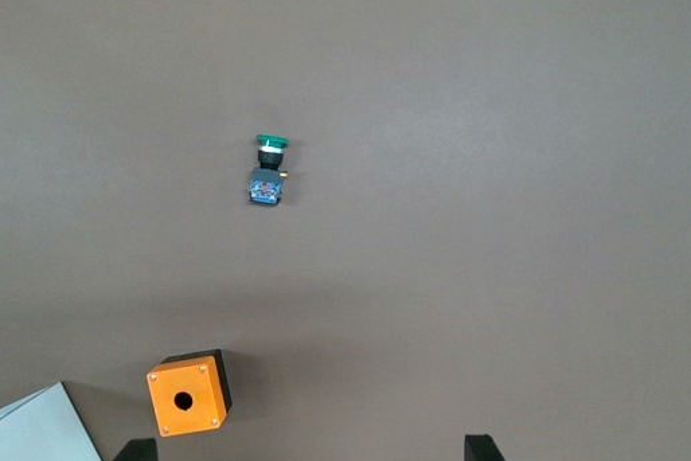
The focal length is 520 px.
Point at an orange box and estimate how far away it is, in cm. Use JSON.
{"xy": [188, 389], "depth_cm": 59.5}
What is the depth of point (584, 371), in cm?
64.7
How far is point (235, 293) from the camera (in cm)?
64.5
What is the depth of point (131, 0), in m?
0.60
